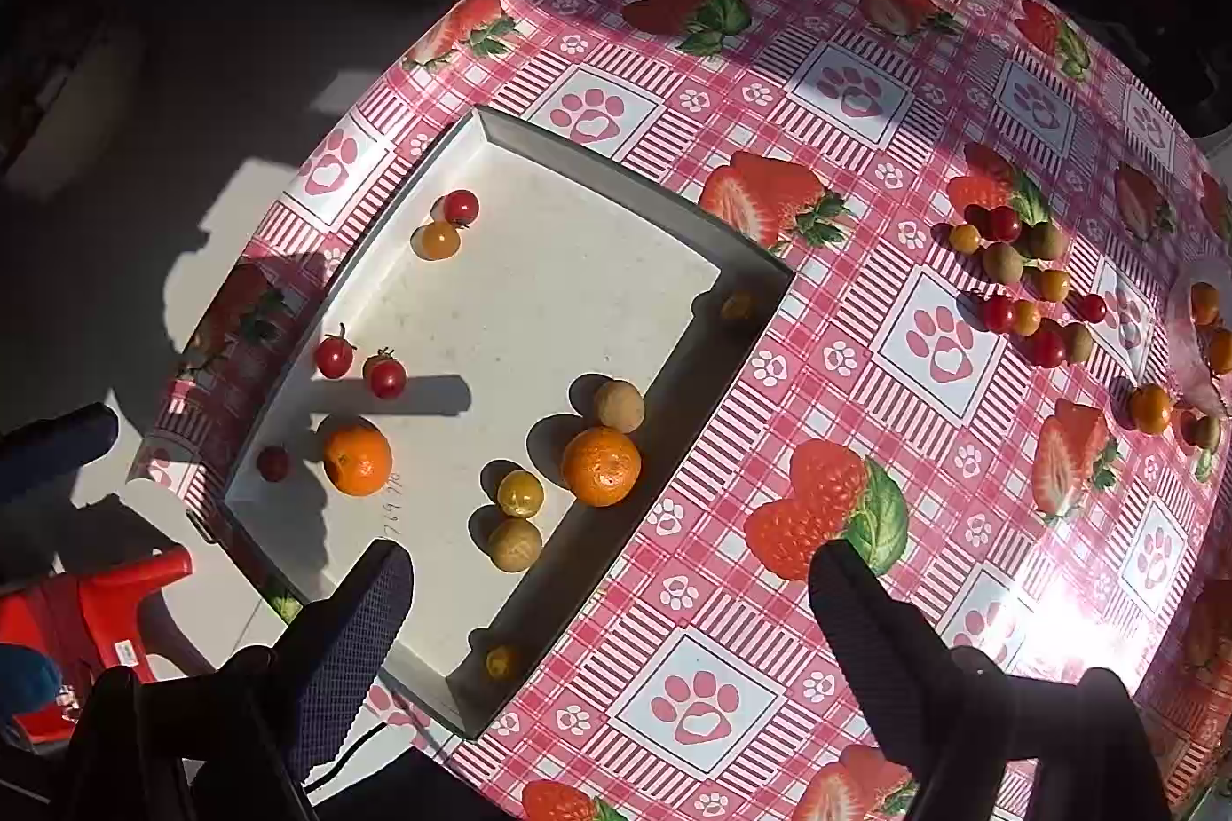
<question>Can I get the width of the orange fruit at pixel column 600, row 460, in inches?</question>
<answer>1.5 inches</answer>
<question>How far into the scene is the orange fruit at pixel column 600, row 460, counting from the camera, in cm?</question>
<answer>25.3 centimetres</answer>
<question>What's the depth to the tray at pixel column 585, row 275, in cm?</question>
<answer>30.0 centimetres</answer>
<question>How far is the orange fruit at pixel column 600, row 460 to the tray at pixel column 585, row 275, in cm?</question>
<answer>10.9 centimetres</answer>
